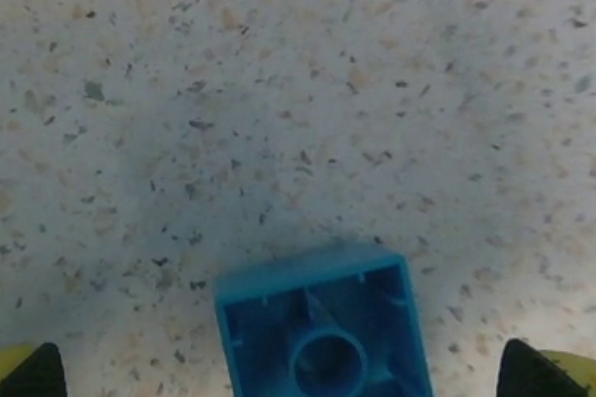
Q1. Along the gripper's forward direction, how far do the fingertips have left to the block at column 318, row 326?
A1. Something like 1.3 centimetres.

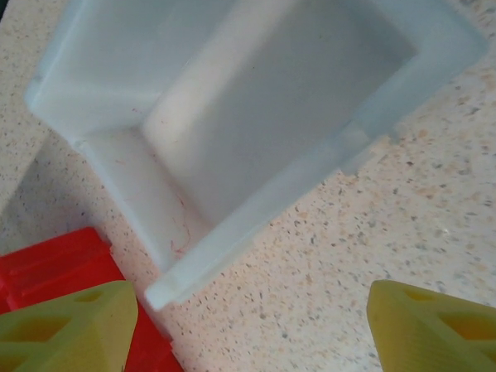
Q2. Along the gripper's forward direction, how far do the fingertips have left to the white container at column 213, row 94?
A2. Something like 12.9 centimetres.

